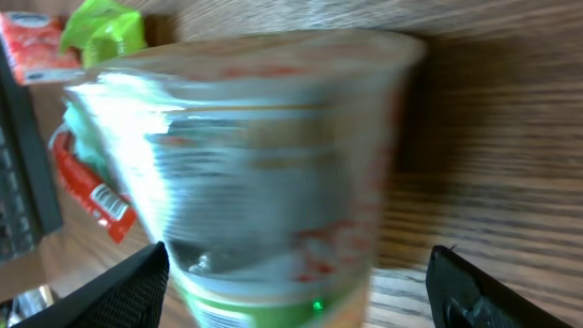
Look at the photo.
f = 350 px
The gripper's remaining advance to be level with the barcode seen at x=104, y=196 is 15.9 centimetres.
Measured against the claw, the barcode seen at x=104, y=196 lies left.
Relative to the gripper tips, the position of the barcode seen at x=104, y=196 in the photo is higher.
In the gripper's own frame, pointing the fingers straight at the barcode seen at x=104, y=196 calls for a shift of 15.6 centimetres to the left and 8.9 centimetres down.
